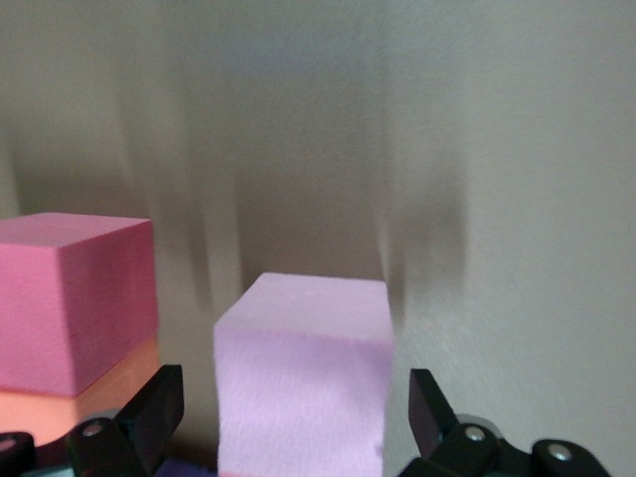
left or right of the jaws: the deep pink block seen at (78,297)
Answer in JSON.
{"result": "left"}

